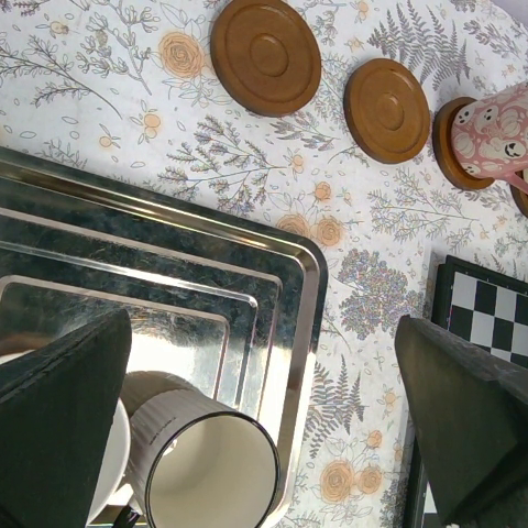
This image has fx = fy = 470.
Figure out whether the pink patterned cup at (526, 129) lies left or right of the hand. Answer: Right
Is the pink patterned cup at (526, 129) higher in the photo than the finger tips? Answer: Yes
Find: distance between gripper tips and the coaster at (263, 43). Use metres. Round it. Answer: 0.36m
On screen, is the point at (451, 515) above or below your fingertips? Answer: Below
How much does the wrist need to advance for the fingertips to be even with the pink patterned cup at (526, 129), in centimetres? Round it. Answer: 31cm
